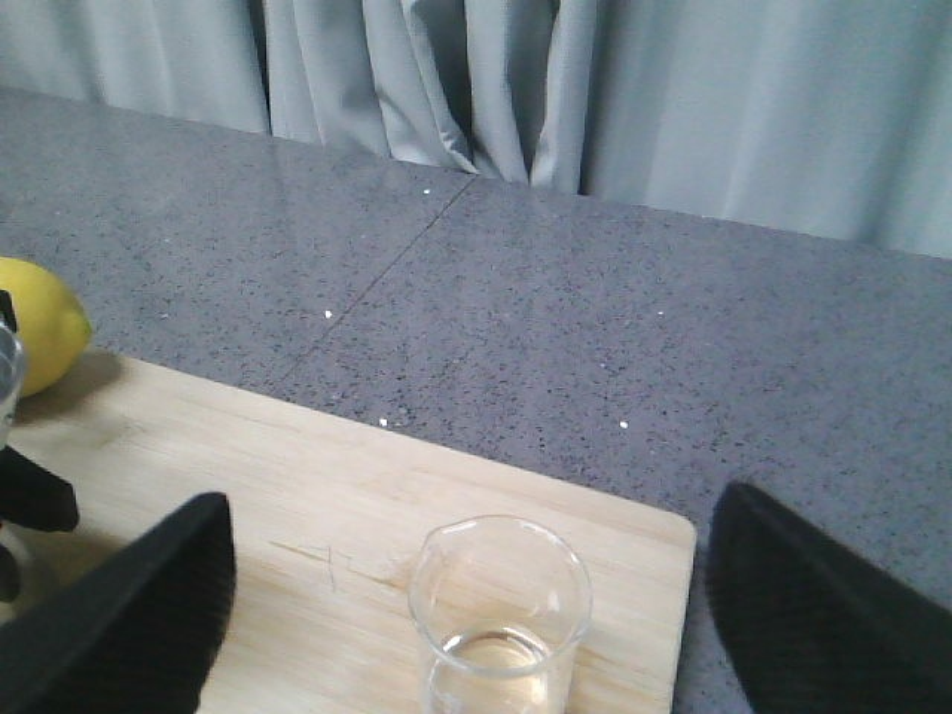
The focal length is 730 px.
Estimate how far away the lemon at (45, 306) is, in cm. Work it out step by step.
Physical size ≈ 5.0 cm
Edge pixels: (37, 266), (59, 376)
Size in pixels = √((59 - 37)² + (376 - 266)²) = 112 px
Depth = focal length × physical size / size in pixels = 730 × 5.0 / 112 = 32.6 cm
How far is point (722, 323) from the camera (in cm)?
44.3
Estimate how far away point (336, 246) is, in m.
0.502
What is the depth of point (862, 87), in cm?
47.9
